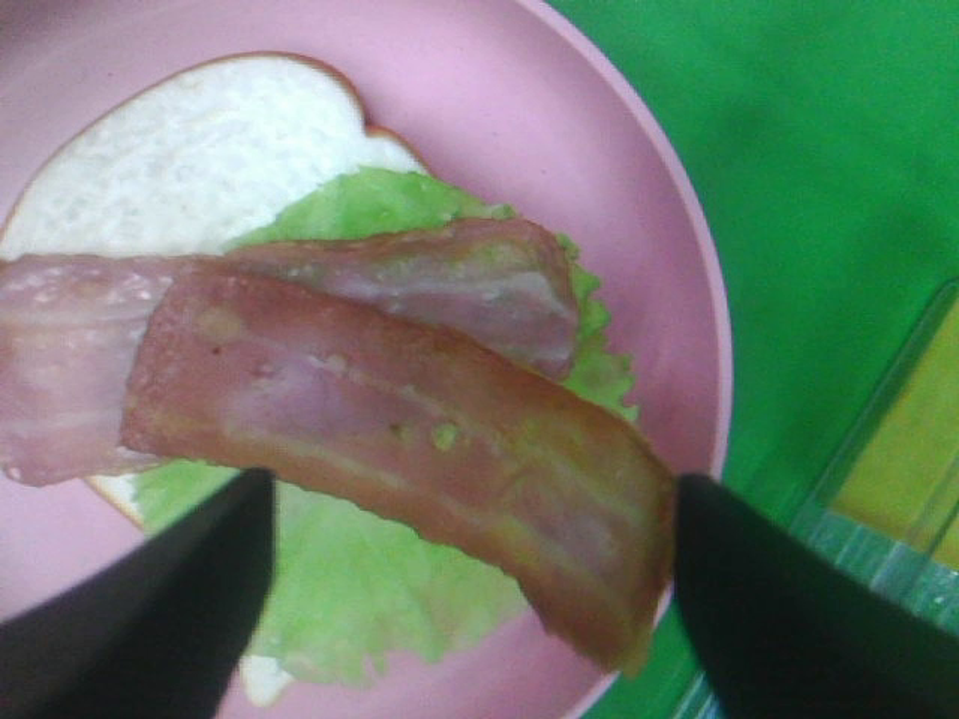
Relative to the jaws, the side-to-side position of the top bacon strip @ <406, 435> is 1.2 centimeters left.
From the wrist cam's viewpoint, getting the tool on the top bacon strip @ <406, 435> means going up.
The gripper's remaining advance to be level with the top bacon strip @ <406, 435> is 0.8 centimeters.
